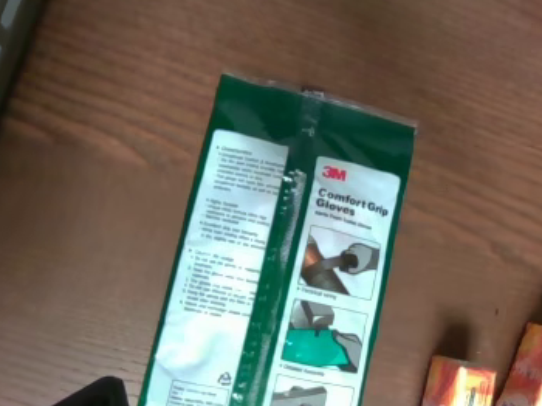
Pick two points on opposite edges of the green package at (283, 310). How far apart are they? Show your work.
Real span ≈ 13.4 cm
Edges: (169, 288), (376, 329)
Span in pixels = √((376 − 169)² + (329 − 288)²) = 211 px
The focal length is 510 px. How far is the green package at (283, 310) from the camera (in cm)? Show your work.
Distance from the camera = focal length × real span / span in pixels = 510 × 13.4 / 211 = 32.4 cm
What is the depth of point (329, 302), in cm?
32.3
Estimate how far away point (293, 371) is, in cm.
31.4
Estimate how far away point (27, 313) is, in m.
0.303
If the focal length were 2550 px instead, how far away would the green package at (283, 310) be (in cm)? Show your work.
Distance from the camera = focal length × real span / span in pixels = 2550 × 13.4 / 211 = 161.9 cm
